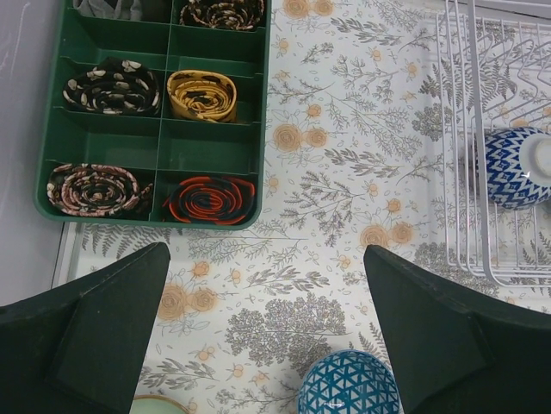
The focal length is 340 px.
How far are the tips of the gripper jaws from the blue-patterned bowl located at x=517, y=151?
About 16.7 inches
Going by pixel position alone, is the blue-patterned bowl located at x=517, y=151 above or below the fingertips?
Above
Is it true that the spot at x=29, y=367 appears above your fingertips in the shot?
No
